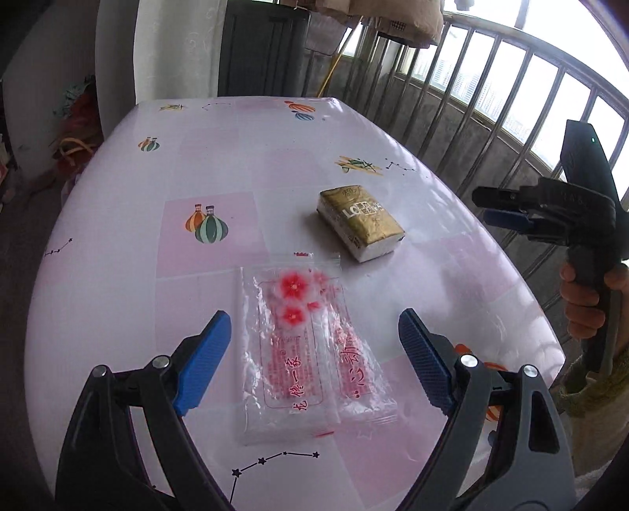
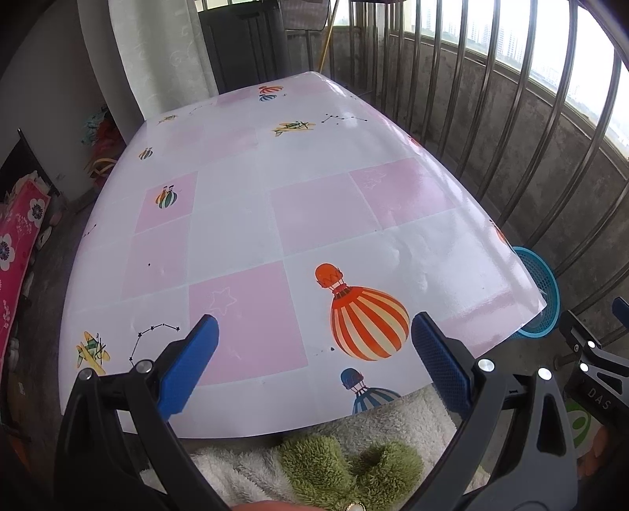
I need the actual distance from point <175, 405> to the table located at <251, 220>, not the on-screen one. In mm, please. 215 millimeters.
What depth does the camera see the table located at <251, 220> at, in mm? 256 millimeters.
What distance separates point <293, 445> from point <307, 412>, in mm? 63 millimeters.
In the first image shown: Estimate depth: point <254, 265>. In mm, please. 191 millimeters.
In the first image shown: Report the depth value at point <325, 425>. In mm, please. 123 millimeters.
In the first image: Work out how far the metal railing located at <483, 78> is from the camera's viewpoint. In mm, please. 607 millimeters.
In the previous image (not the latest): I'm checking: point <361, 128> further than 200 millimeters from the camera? Yes.
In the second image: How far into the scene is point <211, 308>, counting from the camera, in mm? 199 millimeters.
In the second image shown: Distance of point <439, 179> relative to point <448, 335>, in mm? 197 millimeters.
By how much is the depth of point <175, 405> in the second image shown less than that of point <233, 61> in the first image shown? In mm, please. 604 millimeters.
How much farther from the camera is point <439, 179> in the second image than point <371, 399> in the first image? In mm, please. 133 millimeters.
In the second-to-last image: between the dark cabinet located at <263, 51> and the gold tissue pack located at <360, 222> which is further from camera The dark cabinet.
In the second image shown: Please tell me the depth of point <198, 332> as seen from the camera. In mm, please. 90 millimeters.
